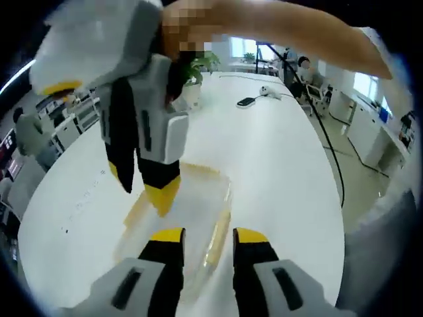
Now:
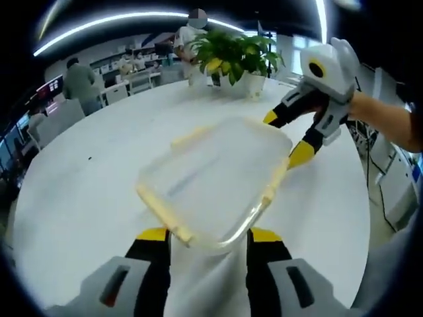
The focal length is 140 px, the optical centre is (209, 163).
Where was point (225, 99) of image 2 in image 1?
hidden
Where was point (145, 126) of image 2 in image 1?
[98, 181]
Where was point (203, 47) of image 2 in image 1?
hidden
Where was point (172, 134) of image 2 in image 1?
hidden
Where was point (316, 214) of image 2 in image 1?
[276, 230]
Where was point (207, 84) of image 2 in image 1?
hidden
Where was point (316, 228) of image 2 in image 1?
[279, 242]
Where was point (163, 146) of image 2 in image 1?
[120, 203]
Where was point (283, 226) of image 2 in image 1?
hidden
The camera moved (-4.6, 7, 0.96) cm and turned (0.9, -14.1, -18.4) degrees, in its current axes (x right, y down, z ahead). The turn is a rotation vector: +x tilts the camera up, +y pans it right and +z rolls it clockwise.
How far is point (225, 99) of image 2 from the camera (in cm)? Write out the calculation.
Match in image 1: hidden, so can't triangulate
Estimated depth ≈ 50.5 cm
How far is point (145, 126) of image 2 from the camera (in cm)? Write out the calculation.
Match in image 1: (98, 181)
Lens distortion: too large to triangulate
Estimated depth ≈ 34.7 cm
